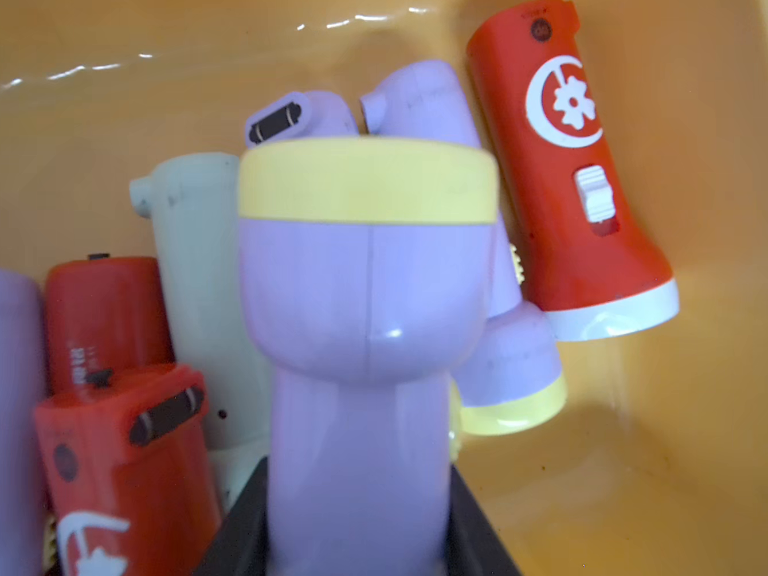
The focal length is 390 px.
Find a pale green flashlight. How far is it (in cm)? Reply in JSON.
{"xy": [198, 250], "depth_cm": 12.0}
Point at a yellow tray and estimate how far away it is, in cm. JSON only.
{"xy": [85, 5], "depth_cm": 12.6}
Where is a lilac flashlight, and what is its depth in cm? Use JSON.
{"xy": [368, 297], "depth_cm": 6.1}
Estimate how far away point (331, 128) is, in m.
0.123
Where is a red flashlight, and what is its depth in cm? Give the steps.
Position in the image: (573, 155)
Opposite edges: (499, 13), (618, 336)
Span in pixels = √((618 - 499)² + (336 - 13)²) = 344 px
Actual span ≈ 11.3 cm
Depth = focal length · actual span / span in pixels = 390 · 11.3 / 344 = 12.8 cm
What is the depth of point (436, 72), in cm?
13.0
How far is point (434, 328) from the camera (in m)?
0.064
